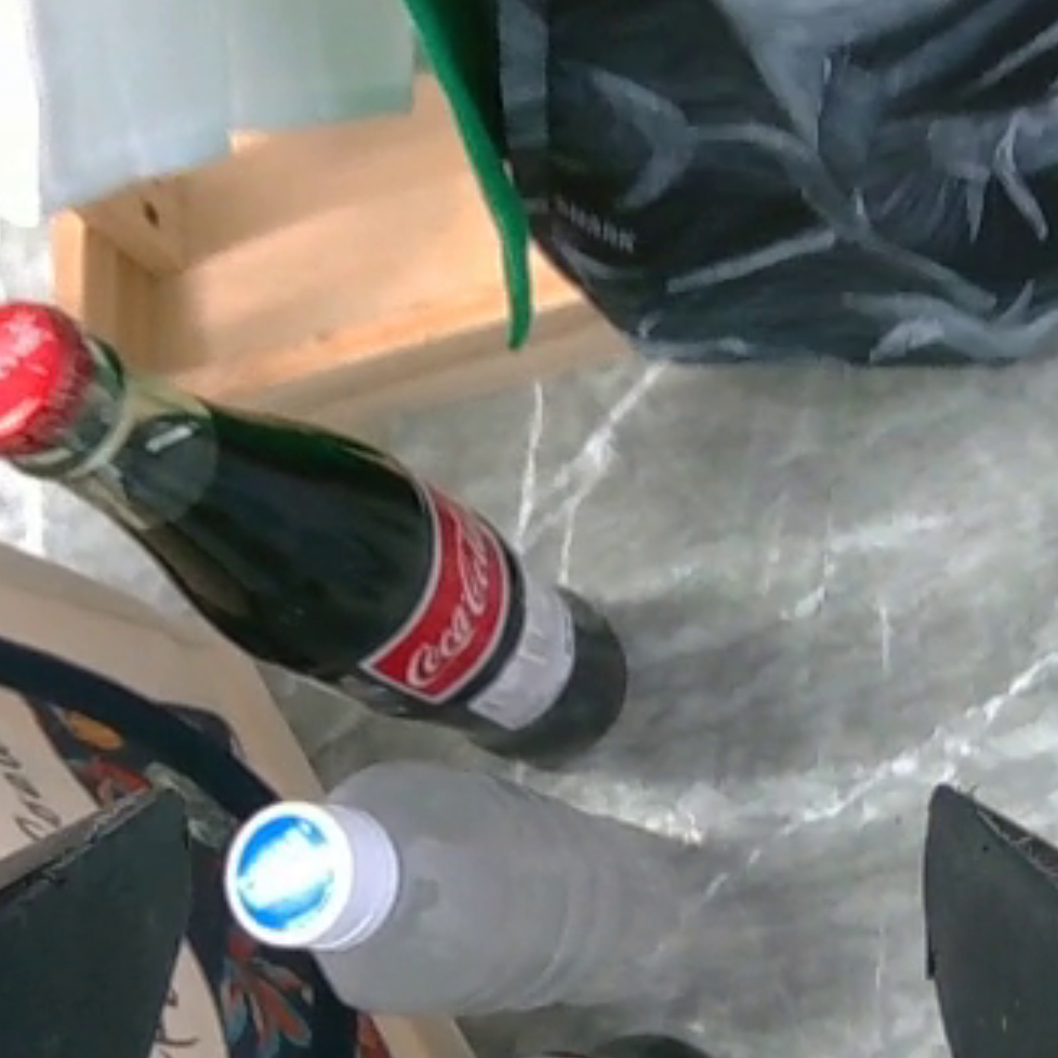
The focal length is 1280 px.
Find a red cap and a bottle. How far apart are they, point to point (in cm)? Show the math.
Red cap: pixel (17, 374), depth ≈ 21.5 cm
Bottle: pixel (348, 572), depth ≈ 29.3 cm
Offset in the image plane ≈ 5.0 cm
Depth offset = 29.3 − 21.5 = 7.8 cm
Straight-line distance = √(offset in the image plane² + depth offset²) = √(5.0² + 7.8²) = 9.3 cm
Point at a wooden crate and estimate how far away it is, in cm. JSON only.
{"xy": [313, 277], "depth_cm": 54.9}
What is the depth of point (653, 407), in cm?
49.2
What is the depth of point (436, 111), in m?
0.55
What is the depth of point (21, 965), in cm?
10.6
